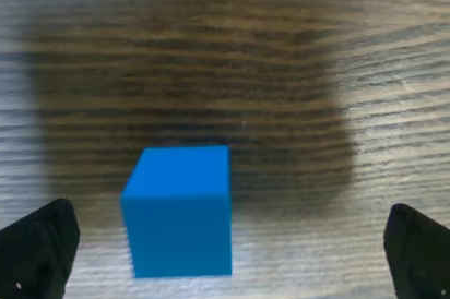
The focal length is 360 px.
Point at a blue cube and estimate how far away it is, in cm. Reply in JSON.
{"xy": [174, 201], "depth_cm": 8.4}
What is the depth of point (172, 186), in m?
0.087
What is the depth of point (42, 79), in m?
0.101
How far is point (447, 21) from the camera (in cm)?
9.9
